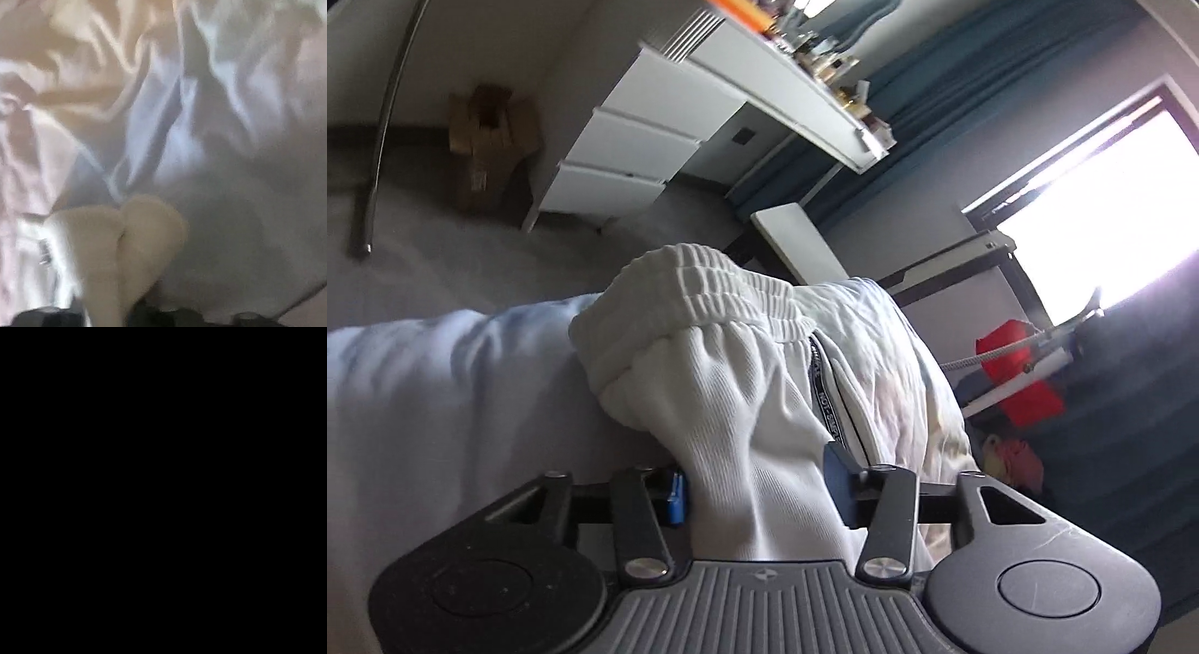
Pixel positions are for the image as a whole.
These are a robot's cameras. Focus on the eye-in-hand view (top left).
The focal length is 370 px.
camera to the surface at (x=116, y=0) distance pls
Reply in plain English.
Approximately 28.8 cm.
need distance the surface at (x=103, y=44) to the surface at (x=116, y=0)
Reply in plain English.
Estimated: 4.0 cm.
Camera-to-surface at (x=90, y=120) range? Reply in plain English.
It's roughly 28.3 cm from the lens.
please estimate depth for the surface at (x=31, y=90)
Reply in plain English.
Depth: 36.1 cm.
